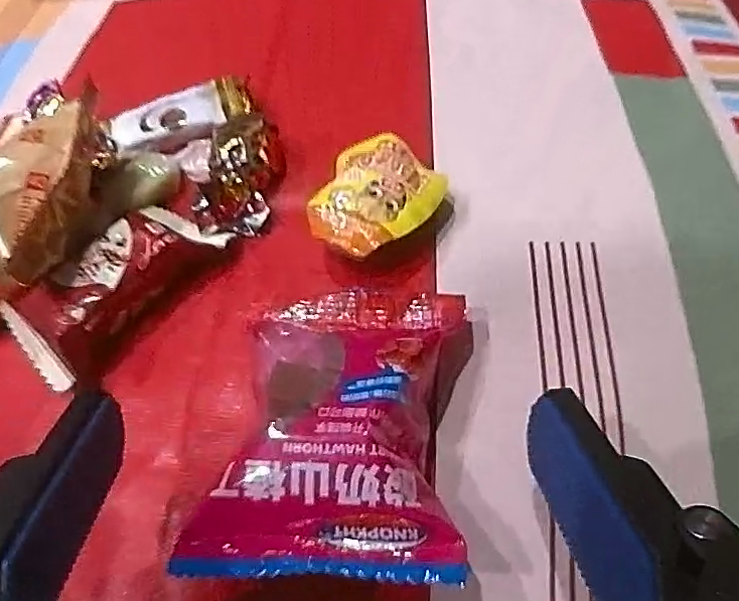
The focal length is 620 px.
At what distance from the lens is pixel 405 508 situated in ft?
0.371

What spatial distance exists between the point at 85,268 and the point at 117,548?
7.5 cm

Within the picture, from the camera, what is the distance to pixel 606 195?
0.606 ft

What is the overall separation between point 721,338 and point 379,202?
0.105 meters

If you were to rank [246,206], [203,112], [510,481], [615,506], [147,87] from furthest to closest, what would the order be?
[147,87]
[203,112]
[246,206]
[510,481]
[615,506]

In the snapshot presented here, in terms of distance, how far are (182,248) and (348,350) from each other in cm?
6.3

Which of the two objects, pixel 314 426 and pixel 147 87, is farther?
pixel 147 87

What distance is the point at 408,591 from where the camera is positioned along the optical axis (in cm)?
12.9

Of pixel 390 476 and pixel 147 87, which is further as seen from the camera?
pixel 147 87

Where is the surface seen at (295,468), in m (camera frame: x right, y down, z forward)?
(-0.014, 0.033, 0.117)

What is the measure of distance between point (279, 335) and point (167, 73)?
142mm

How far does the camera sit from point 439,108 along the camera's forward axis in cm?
21.0

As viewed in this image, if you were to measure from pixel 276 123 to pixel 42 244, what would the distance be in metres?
0.096

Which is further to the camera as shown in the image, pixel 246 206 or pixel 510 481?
pixel 246 206

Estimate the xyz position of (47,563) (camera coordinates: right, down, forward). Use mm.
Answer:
(-45, 40, 76)

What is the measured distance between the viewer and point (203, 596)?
129 millimetres

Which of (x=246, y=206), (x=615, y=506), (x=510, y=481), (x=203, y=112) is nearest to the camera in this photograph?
(x=615, y=506)

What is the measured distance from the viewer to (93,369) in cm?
16.0

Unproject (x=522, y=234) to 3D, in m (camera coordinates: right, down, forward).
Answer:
(0.045, -0.019, 0.179)

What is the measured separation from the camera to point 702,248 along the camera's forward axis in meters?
0.171

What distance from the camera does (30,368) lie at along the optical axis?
0.532 feet

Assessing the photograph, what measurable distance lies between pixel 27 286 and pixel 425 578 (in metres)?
0.129

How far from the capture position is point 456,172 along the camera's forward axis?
0.193 metres
